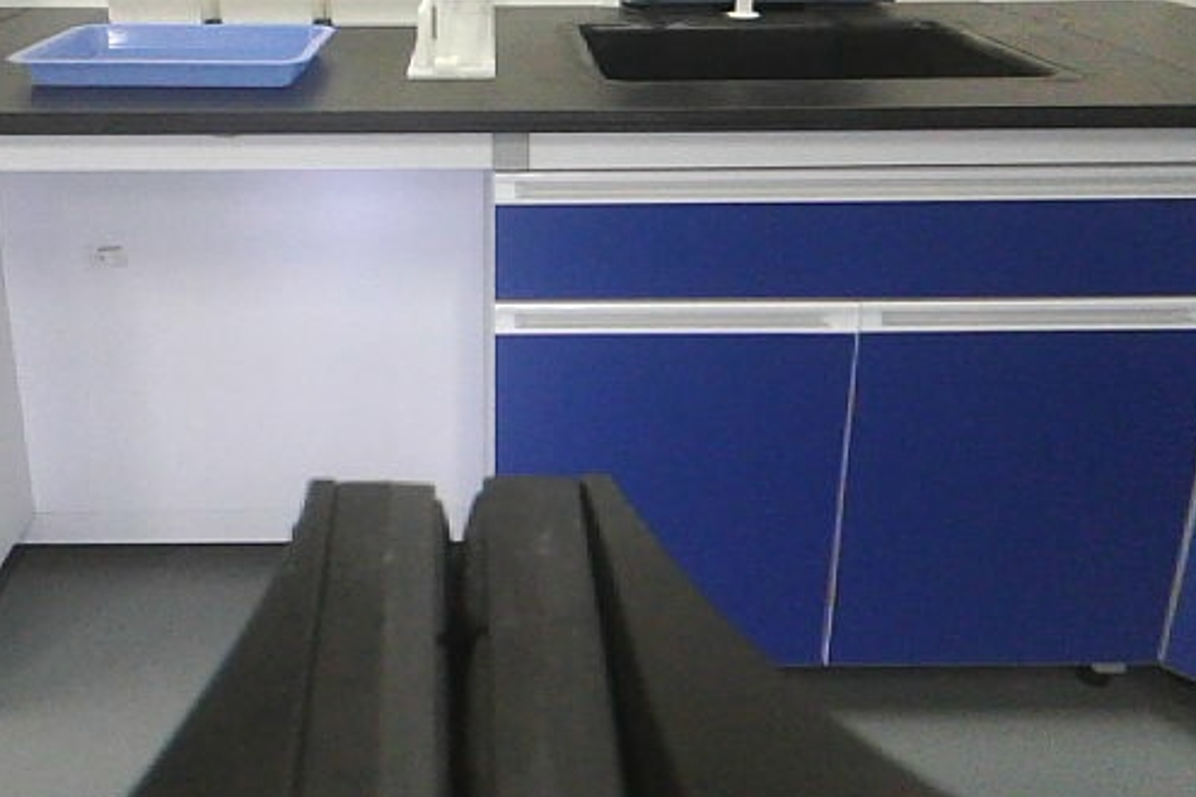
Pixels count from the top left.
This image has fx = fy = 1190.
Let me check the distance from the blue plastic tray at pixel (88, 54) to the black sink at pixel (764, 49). 36.5 inches.
